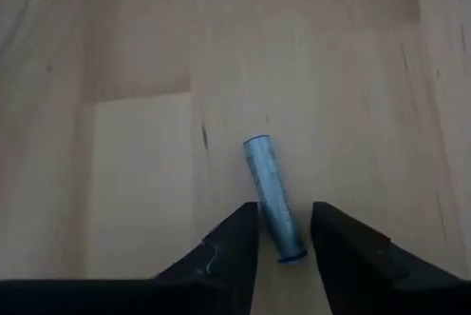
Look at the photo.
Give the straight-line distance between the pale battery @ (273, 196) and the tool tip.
~0.010 m
